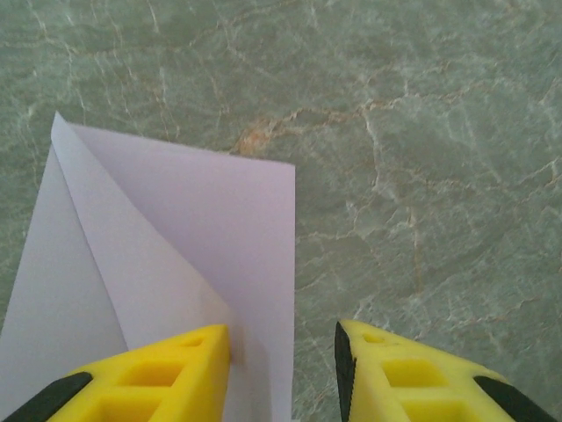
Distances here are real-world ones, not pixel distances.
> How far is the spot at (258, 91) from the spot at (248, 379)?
4.6 inches
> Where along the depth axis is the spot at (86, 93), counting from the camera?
5.0 inches
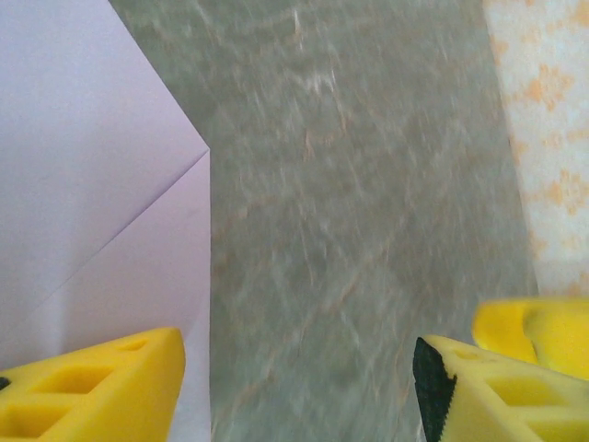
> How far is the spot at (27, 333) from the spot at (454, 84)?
13.2 inches
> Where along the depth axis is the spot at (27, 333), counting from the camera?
3.2 inches
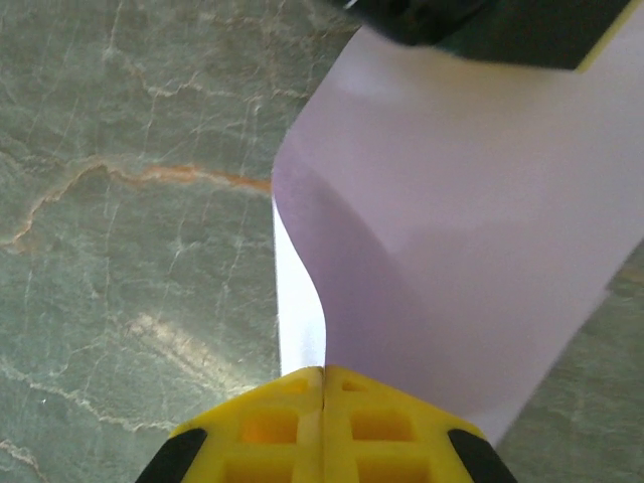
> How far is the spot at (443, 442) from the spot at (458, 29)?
2.8 inches
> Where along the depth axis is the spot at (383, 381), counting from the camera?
4.5 inches
